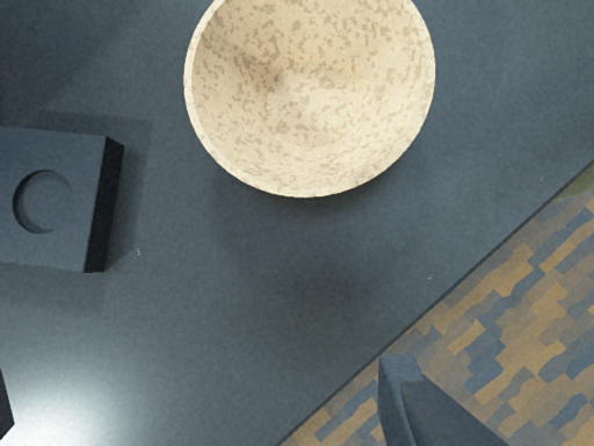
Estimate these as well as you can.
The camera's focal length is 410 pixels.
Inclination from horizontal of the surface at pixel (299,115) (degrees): 0
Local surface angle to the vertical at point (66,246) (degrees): 90
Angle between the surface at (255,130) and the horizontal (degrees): 48
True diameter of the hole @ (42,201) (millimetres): 29
